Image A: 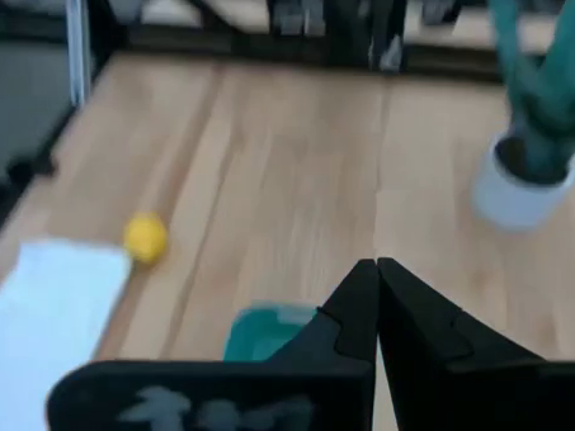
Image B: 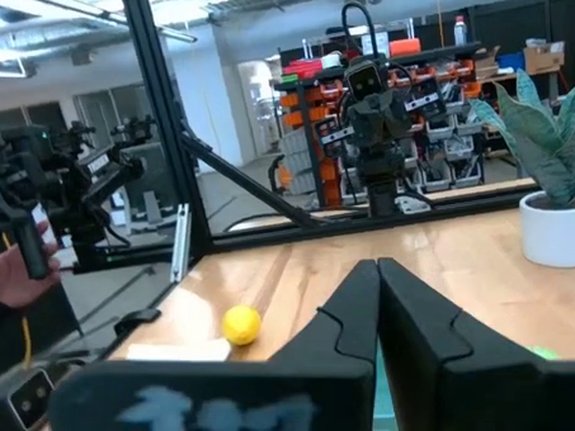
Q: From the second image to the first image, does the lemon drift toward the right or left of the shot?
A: left
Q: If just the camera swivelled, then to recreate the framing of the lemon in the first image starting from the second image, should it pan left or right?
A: right
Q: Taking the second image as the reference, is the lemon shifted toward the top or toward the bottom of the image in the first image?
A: toward the top
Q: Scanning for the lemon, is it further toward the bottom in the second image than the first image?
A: yes
